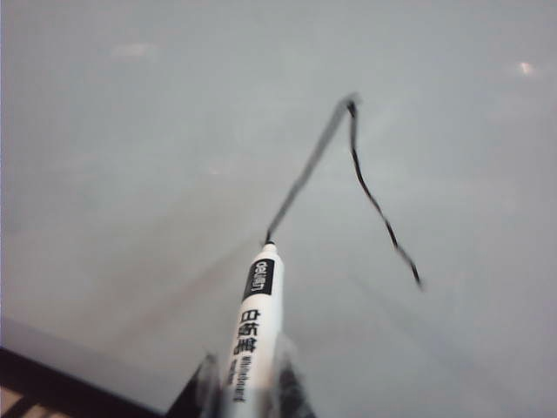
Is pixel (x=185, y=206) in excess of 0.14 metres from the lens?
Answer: Yes.
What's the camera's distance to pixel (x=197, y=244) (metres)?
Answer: Roughly 0.284 metres.
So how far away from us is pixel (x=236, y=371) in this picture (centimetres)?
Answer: Roughly 8.6 centimetres.
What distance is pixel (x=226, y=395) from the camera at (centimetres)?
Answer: Roughly 8.2 centimetres.
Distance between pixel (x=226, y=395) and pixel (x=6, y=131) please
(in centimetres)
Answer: Roughly 33.6 centimetres.
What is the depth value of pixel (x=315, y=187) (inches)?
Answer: Roughly 10.8 inches.
